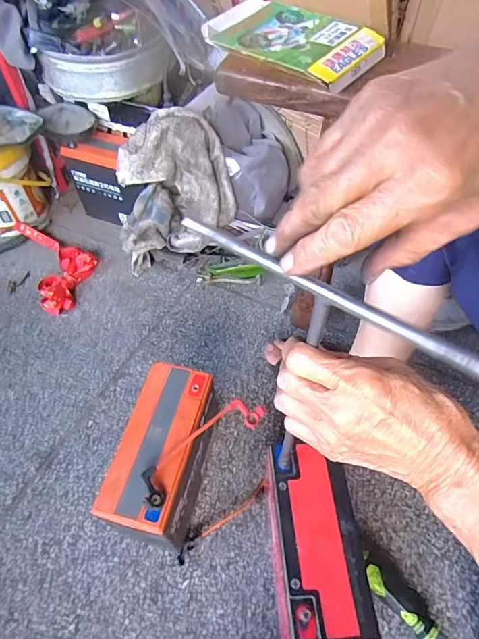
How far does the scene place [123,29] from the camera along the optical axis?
787mm

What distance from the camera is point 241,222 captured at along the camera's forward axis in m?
0.887

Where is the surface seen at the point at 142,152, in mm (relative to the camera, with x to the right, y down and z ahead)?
(-177, -304, 769)

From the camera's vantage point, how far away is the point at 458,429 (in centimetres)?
25.1

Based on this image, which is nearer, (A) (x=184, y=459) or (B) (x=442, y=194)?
(B) (x=442, y=194)

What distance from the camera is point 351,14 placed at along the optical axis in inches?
20.71

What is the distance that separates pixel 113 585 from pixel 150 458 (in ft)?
0.715

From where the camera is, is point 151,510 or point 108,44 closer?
point 151,510

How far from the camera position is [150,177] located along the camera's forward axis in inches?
30.97

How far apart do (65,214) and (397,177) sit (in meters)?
0.942

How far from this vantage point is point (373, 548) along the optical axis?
0.550 m

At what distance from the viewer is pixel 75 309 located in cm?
80.6

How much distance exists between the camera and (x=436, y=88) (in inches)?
7.09

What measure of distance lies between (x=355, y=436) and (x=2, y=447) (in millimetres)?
602

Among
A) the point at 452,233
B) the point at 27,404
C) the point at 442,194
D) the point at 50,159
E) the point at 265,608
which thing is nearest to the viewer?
the point at 442,194

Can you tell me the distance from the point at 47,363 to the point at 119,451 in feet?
1.127

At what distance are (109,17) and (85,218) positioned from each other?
1.282ft

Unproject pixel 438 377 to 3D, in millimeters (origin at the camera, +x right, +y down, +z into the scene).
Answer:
(332, 97, 700)

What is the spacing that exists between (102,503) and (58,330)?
1.398 ft

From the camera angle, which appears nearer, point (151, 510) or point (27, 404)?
point (151, 510)

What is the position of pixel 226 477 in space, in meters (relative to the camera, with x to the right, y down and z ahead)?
(-0.019, 0.230, 0.610)

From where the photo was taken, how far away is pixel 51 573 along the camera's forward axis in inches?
21.47

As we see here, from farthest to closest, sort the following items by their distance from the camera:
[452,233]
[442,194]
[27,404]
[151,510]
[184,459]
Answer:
[27,404]
[184,459]
[151,510]
[452,233]
[442,194]
